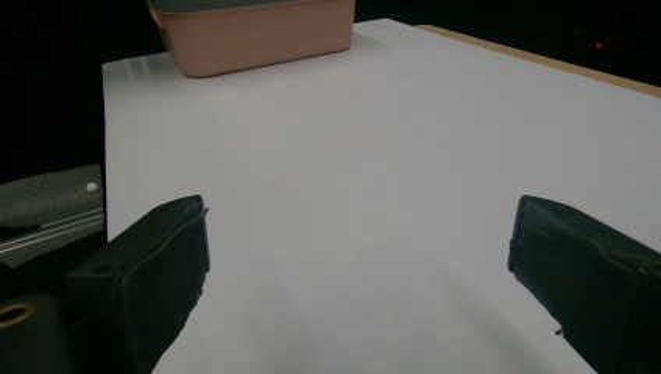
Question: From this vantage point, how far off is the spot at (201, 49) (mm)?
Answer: 398 millimetres.

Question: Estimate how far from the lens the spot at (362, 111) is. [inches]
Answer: 13.2 inches.

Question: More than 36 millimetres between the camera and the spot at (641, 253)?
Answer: Yes.

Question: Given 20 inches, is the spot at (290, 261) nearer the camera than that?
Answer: Yes.

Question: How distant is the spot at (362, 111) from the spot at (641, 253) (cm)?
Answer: 28.9 centimetres.

